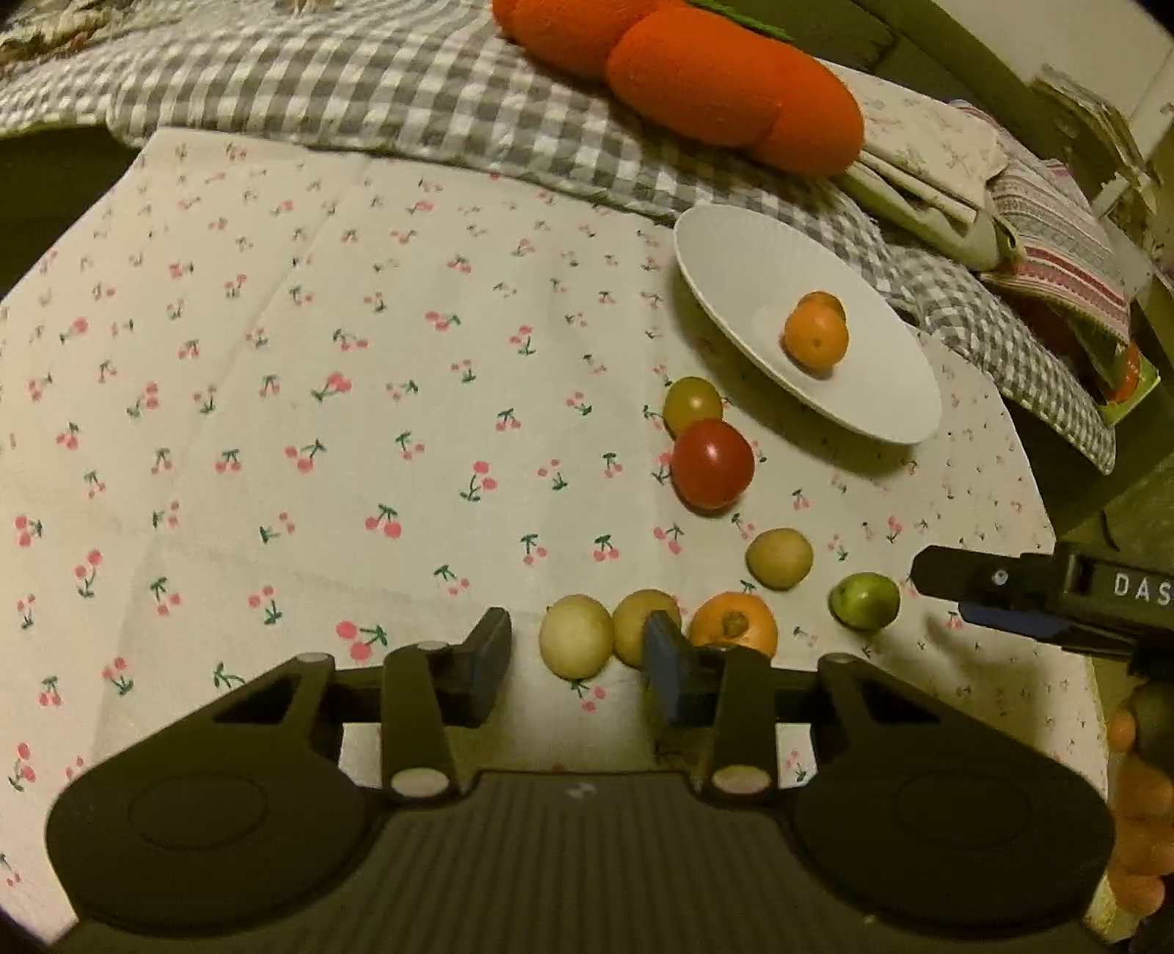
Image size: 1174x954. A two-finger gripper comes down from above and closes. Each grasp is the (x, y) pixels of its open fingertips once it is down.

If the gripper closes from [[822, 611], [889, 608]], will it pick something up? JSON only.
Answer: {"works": true}

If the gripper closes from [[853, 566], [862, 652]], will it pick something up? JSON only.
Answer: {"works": true}

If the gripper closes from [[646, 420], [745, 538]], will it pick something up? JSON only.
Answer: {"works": true}

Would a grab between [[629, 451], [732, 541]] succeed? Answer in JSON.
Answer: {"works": false, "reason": "slips"}

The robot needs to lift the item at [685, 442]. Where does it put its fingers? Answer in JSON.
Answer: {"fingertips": [[654, 429], [748, 518]]}

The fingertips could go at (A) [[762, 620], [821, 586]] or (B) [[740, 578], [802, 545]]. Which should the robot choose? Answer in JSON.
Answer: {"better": "B", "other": "slips"}

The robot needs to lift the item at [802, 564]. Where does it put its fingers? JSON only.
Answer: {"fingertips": [[744, 519], [803, 607]]}

